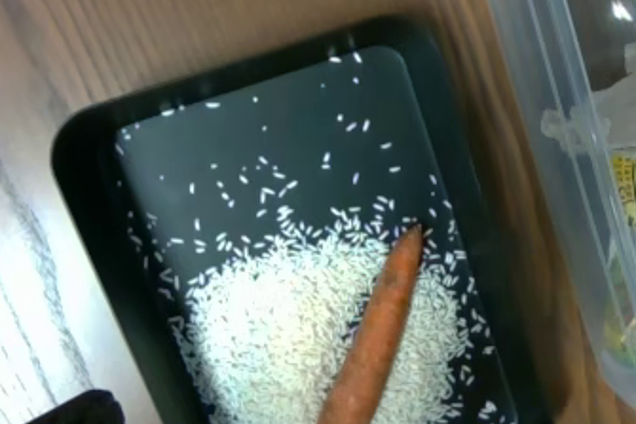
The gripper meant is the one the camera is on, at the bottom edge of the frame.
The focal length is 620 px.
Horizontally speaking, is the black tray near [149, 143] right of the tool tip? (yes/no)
No.
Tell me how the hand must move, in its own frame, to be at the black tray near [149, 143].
Left: 13.6 cm; down: 4.0 cm; forward: 22.7 cm.
